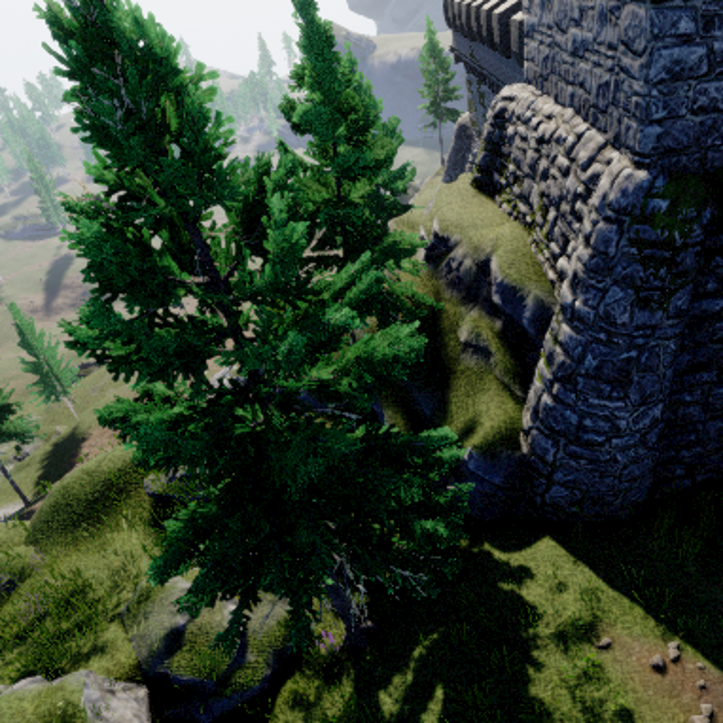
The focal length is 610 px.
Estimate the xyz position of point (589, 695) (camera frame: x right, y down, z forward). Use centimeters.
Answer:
(421, 617, 1019)

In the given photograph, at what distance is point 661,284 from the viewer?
11.6 meters

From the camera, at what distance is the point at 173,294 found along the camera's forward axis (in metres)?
7.75

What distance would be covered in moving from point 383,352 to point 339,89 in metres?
8.97

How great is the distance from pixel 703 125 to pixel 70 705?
15.8 m

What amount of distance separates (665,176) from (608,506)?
7.46 m

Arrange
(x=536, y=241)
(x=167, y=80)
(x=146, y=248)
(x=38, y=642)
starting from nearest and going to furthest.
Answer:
(x=167, y=80)
(x=146, y=248)
(x=38, y=642)
(x=536, y=241)

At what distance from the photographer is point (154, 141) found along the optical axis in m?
7.36

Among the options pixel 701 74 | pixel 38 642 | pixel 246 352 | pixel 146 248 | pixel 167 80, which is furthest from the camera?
pixel 38 642

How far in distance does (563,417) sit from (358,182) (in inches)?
335

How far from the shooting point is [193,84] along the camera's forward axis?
24.4 ft

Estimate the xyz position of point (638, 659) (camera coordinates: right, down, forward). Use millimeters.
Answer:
(5302, 5700, 10474)

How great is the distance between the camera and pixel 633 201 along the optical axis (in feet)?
37.6

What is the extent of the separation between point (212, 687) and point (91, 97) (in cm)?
1096

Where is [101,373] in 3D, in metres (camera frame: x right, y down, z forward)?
(-24.70, 1.58, 63.42)

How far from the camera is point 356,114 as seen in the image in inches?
639

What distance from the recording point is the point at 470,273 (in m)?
18.1

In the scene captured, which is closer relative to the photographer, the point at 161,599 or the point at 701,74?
the point at 701,74

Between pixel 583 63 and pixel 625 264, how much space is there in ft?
17.9

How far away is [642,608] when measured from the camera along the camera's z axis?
11385 millimetres

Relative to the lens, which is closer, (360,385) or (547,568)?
(360,385)

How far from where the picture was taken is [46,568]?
54.1 feet

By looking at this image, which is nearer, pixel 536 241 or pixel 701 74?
pixel 701 74
